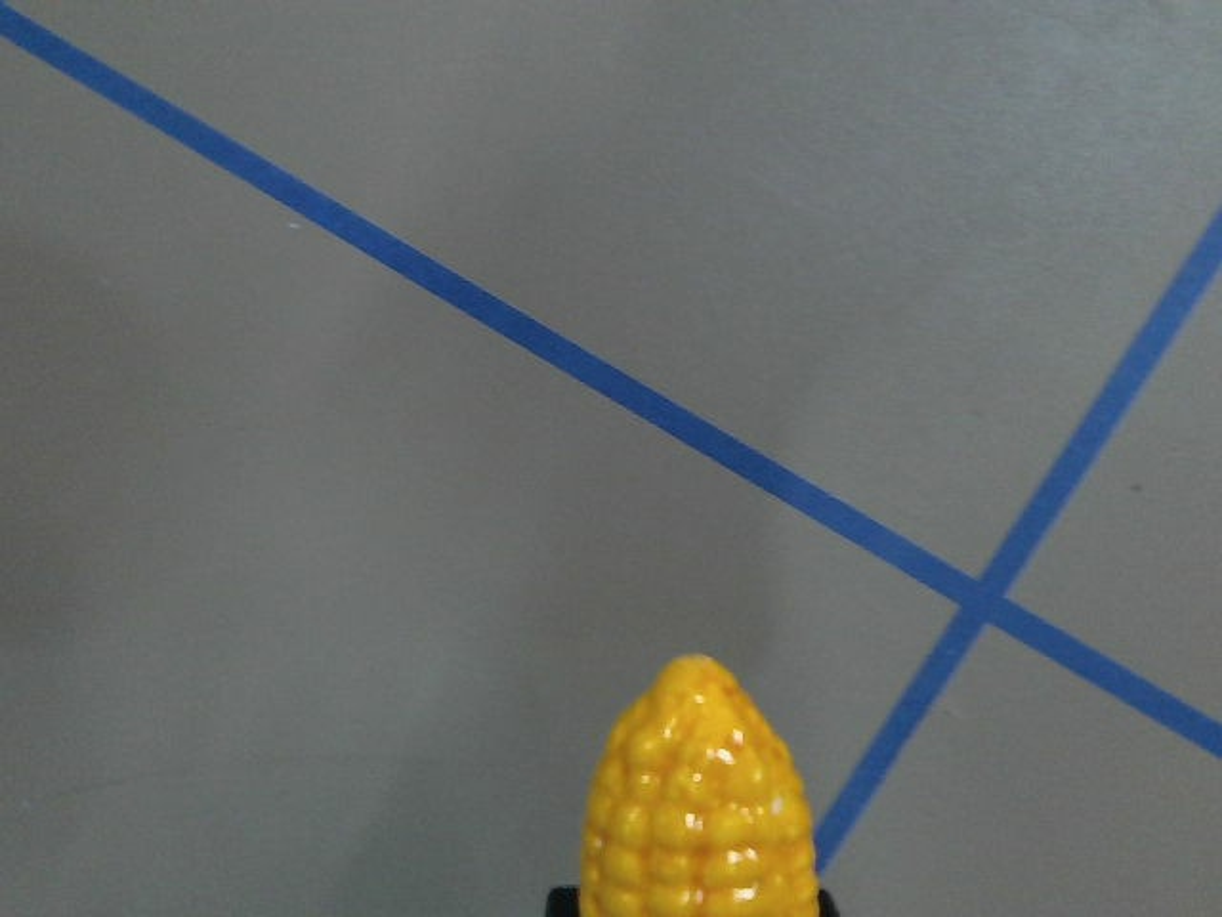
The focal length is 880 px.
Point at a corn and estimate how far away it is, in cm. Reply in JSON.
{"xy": [697, 816], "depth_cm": 18.2}
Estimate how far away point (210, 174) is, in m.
0.304
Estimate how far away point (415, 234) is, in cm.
29.8
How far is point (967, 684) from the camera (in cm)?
29.4
